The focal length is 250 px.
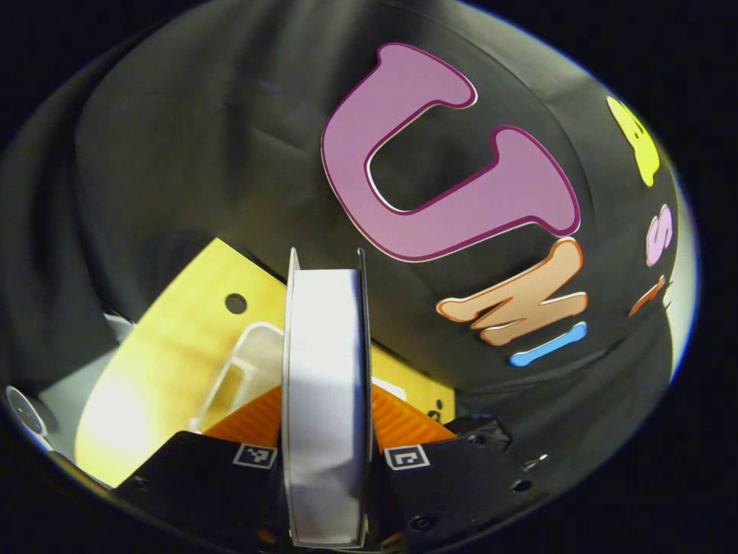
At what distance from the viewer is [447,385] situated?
0.86m

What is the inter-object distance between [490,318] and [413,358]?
29.8 cm

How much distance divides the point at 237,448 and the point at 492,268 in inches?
16.26

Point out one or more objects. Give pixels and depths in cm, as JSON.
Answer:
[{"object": "white bookshelf", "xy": [327, 400], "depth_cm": 10.1}, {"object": "book", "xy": [325, 332], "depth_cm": 12.1}, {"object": "table", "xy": [161, 362], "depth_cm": 30.7}]

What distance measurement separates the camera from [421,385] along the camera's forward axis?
834 millimetres

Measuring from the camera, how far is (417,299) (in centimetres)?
46.7

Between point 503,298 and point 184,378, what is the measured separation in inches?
24.63

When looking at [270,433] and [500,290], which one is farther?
[500,290]

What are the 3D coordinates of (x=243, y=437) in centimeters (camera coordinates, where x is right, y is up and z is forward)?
(-5.0, -7.9, 7.4)

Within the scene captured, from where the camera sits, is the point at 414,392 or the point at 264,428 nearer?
the point at 264,428

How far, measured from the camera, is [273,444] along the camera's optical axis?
74mm

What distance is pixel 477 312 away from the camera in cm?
45.8

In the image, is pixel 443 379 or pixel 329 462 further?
pixel 443 379

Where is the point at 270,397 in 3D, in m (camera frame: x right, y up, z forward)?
(-0.051, -0.075, 0.111)

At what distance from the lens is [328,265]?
0.44 metres

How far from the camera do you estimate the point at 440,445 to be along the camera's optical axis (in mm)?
71

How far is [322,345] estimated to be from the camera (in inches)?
4.59

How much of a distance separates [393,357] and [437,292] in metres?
0.45
